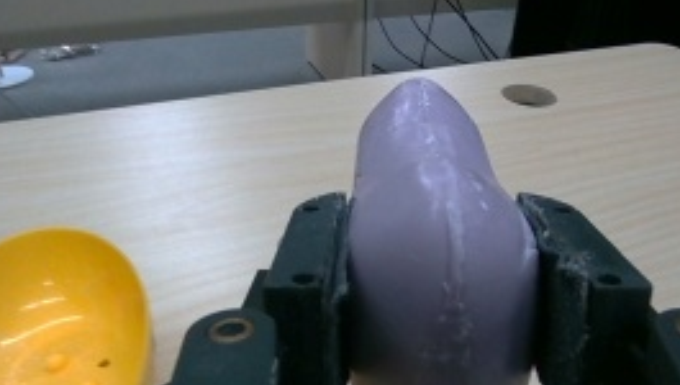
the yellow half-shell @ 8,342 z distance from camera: 22.4 centimetres
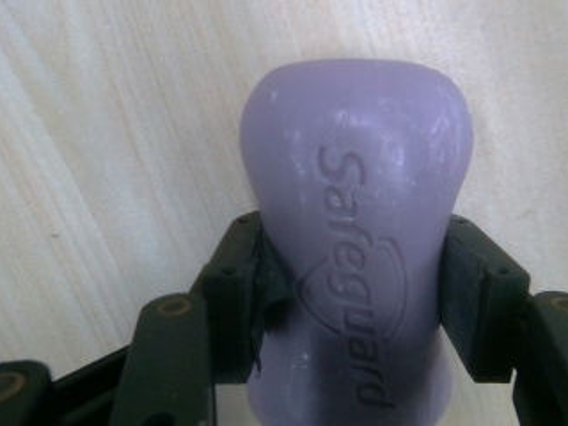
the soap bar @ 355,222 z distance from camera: 7.4 centimetres
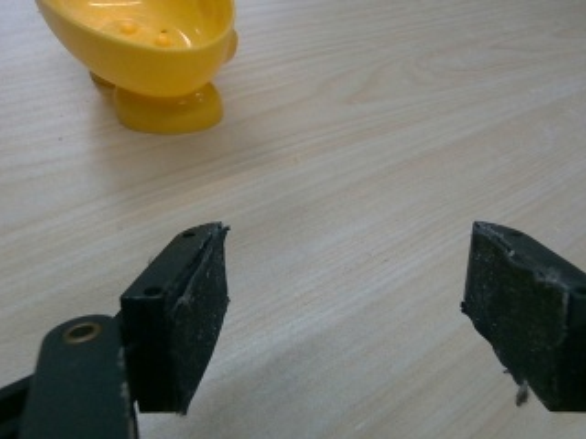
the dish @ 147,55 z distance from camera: 14.3 centimetres
